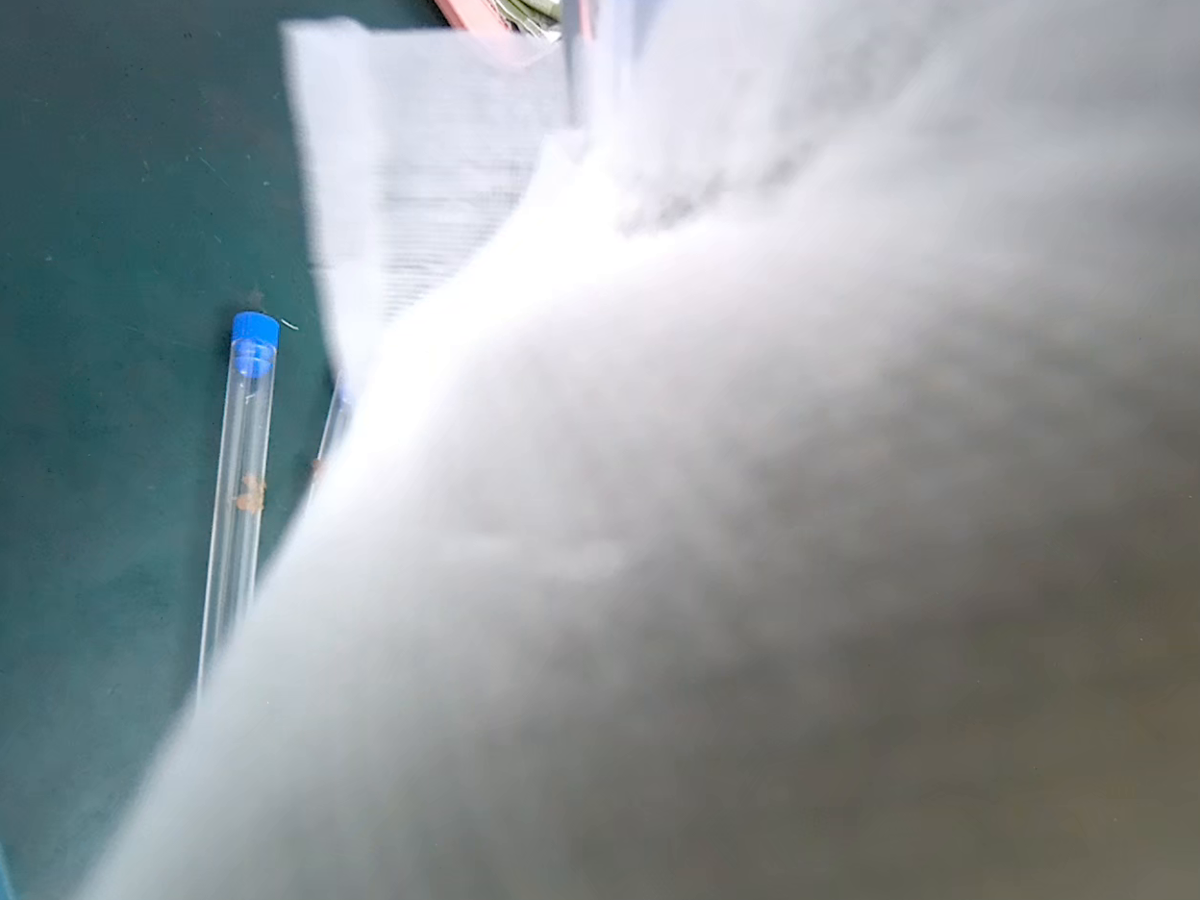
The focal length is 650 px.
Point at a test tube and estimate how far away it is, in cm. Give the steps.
Location: (251, 333)
Edge pixels: (224, 643), (258, 312)
Size in pixels = √((258 − 224)² + (643 − 312)²) = 333 px
Real size ≈ 11.3 cm
Depth = focal length × real size ÷ size in pixels = 650 × 11.3 ÷ 333 = 22.1 cm
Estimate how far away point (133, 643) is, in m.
0.202
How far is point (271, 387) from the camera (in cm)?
24.7
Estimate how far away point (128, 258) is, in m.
0.226
